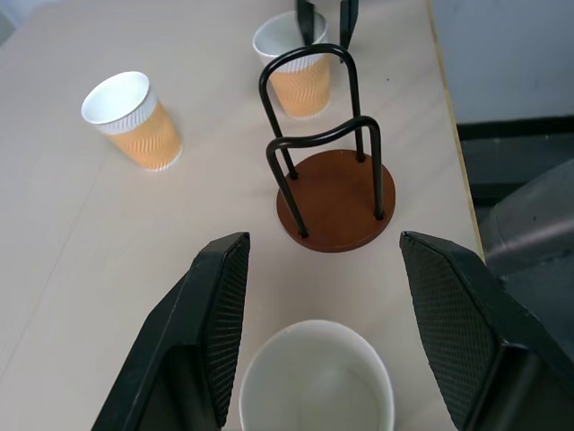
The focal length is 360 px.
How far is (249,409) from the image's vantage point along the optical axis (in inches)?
6.84

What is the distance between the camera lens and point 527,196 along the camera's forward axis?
18.55 inches

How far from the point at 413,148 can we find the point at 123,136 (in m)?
0.281

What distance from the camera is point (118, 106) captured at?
1.220 feet

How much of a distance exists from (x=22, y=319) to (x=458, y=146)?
0.448 meters

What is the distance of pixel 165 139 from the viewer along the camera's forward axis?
1.242ft

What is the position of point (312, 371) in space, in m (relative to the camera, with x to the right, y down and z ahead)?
(0.017, 0.106, 0.241)

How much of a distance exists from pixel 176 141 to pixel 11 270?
8.90 inches

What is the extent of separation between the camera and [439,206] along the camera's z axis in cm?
29.7

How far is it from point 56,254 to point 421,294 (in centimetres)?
39.9

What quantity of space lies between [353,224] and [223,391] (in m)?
0.239

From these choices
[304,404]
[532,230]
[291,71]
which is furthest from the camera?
[532,230]

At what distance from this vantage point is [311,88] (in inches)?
13.90

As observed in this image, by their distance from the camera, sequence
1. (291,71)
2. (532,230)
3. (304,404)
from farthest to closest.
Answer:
(532,230)
(291,71)
(304,404)

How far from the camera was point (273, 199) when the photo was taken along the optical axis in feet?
1.121

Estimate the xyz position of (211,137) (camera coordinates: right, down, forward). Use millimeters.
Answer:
(-87, -91, 406)

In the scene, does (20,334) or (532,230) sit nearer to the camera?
(20,334)

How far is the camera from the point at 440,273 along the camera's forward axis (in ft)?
0.254

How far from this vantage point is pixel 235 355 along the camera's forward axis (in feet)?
0.262

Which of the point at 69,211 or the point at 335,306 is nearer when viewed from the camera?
the point at 335,306

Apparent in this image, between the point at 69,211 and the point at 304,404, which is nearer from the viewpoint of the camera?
the point at 304,404

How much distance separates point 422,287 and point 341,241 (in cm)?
20.5

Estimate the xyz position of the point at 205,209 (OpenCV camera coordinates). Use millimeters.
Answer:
(-82, -7, 356)
